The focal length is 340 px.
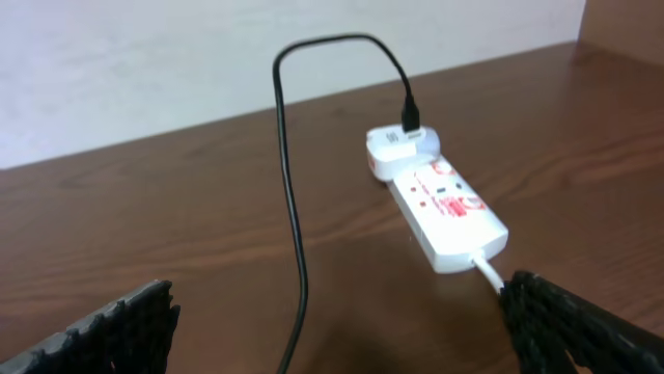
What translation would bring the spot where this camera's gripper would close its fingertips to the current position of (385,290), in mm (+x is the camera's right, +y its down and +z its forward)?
(44, 46, 165)

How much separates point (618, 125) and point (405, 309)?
34.4 centimetres

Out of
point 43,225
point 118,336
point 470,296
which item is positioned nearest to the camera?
point 118,336

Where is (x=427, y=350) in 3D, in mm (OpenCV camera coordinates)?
(65, 108, 218)

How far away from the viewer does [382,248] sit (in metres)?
0.29

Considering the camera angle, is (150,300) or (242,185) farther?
(242,185)

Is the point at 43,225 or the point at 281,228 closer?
the point at 281,228

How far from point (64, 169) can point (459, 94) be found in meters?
0.63

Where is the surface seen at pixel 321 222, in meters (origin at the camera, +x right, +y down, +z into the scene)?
(-0.008, 0.037, 0.332)

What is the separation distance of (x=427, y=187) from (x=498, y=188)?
0.08m

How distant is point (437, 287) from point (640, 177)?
0.760 feet

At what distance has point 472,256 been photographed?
0.827 ft

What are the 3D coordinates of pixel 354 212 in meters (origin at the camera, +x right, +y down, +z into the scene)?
(0.025, 0.027, 0.336)

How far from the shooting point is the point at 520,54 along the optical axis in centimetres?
59.4

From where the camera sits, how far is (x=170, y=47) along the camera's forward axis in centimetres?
51.3

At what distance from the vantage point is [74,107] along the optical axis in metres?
0.54

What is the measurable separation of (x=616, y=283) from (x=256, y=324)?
0.853 ft

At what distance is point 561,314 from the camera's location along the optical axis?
73 millimetres

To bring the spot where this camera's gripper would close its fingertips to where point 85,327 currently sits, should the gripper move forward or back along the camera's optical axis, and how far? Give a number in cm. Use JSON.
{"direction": "back", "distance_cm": 2.6}

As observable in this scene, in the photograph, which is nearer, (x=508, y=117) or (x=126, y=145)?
(x=508, y=117)

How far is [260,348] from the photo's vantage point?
0.24 meters

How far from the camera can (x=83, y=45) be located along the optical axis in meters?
0.49

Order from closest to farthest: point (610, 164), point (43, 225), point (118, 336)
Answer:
point (118, 336) → point (610, 164) → point (43, 225)

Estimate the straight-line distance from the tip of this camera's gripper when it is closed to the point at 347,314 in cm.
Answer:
16.6

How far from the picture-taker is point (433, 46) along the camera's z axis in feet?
1.89

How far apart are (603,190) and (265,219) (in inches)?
12.71

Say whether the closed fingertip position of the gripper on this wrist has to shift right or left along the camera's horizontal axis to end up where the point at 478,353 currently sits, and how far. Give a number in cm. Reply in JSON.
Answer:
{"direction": "right", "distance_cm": 9.5}
